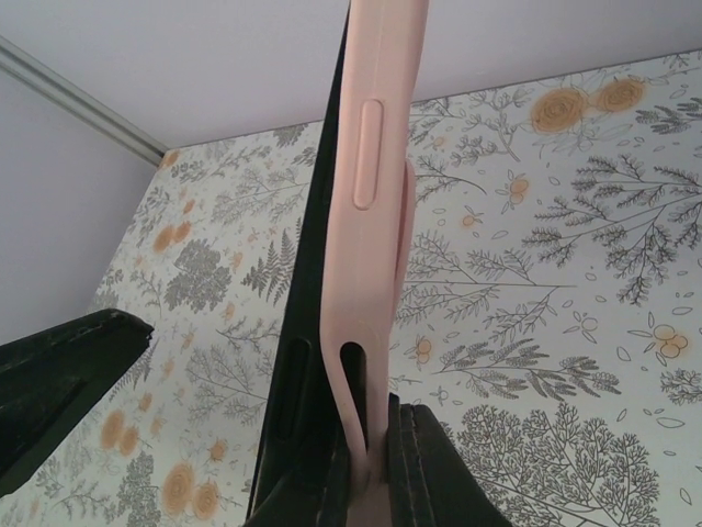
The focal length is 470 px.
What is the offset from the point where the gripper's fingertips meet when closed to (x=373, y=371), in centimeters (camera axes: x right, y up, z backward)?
(-0.2, 1.7, 1.7)

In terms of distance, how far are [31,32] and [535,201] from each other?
2.001 feet

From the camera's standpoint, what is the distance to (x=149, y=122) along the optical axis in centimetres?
70.5

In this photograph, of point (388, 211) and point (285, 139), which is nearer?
point (388, 211)

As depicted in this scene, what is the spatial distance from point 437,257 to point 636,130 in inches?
6.05

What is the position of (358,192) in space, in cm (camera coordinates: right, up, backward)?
(0.1, 1.2, -7.7)

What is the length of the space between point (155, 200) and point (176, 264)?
0.166 metres

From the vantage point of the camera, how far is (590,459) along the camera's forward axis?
0.235 m

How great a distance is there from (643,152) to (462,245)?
0.127m

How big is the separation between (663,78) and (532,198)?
111mm

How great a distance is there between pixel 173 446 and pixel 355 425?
1.376 ft

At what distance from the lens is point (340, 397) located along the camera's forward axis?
0.076m

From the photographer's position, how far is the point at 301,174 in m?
0.499

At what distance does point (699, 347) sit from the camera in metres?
0.226

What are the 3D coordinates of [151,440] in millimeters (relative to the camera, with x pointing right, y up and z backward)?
(-193, -172, -459)

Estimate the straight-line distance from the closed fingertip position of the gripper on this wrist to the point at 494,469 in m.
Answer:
0.200

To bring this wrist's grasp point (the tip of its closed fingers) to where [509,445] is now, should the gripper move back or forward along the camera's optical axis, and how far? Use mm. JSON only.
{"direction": "forward", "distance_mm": 167}

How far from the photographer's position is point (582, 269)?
27.8 centimetres

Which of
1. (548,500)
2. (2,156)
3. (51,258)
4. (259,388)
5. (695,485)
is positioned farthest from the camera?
(51,258)

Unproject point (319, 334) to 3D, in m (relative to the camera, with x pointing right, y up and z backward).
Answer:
(-0.005, -0.012, -0.079)

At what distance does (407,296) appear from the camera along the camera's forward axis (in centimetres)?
34.8

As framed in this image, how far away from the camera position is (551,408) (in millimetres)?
256

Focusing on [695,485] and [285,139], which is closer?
[695,485]

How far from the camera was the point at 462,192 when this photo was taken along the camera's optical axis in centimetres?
35.8

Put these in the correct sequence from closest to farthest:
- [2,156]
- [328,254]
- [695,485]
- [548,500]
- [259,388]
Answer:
[328,254] < [695,485] < [548,500] < [259,388] < [2,156]

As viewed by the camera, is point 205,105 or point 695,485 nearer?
point 695,485

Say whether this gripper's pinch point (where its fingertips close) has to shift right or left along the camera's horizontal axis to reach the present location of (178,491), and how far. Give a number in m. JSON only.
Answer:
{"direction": "left", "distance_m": 0.155}
